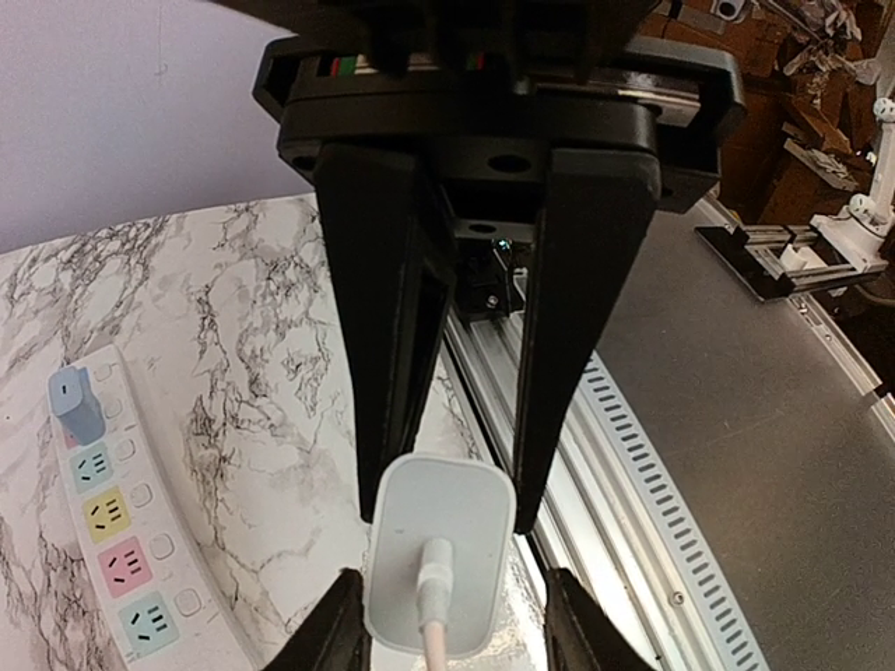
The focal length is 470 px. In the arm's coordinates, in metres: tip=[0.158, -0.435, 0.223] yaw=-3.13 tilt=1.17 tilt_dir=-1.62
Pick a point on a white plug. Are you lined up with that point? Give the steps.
White plug: at (470, 510)
Going straight down, the gripper lands at: (460, 591)
Offset right in the image ≈ -0.001 m
Offset up in the image ≈ 0.012 m
Image right, in the arm's axes = (cos(yaw), sin(yaw)) = (cos(-3.13), sin(-3.13)) = (-1.000, -0.012)
Image up, in the arm's axes = (-sin(yaw), cos(yaw)) = (0.012, -1.000)
Move = offset right × image right + offset up × image up = -0.001 × (-1.000, -0.012) + 0.012 × (0.012, -1.000) = (0.001, -0.012) m
New position = tip + move = (0.158, -0.435) + (0.001, -0.012) = (0.159, -0.447) m
Length of the move = √(0.001² + (-0.012)²) = 0.012 m
Lined up (within 0.02 m)? 0.012 < 0.02, so yes
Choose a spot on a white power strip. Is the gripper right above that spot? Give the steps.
White power strip: at (119, 559)
Going straight down, the gripper lands at: (460, 591)
Offset right in the image ≈ -0.196 m
Offset up in the image ≈ 0.031 m
Image right, in the arm's axes = (cos(yaw), sin(yaw)) = (cos(-3.13), sin(-3.13)) = (-1.000, -0.012)
Image up, in the arm's axes = (-sin(yaw), cos(yaw)) = (0.012, -1.000)
Move = offset right × image right + offset up × image up = -0.196 × (-1.000, -0.012) + 0.031 × (0.012, -1.000) = (0.196, -0.029) m
New position = tip + move = (0.158, -0.435) + (0.196, -0.029) = (0.354, -0.464) m
Length of the move = √(0.196² + (-0.029)²) = 0.198 m
Lined up (within 0.02 m)? 0.198 ≥ 0.02, so no
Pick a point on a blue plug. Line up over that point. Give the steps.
Blue plug: at (73, 403)
Going straight down, the gripper lands at: (460, 591)
Offset right in the image ≈ -0.250 m
Offset up in the image ≈ 0.119 m
Image right, in the arm's axes = (cos(yaw), sin(yaw)) = (cos(-3.13), sin(-3.13)) = (-1.000, -0.012)
Image up, in the arm's axes = (-sin(yaw), cos(yaw)) = (0.012, -1.000)
Move = offset right × image right + offset up × image up = -0.250 × (-1.000, -0.012) + 0.119 × (0.012, -1.000) = (0.251, -0.116) m
New position = tip + move = (0.158, -0.435) + (0.251, -0.116) = (0.409, -0.551) m
Length of the move = √(0.251² + (-0.116)²) = 0.277 m
Lined up to begin with (within 0.02 m)? 0.277 ≥ 0.02, so no
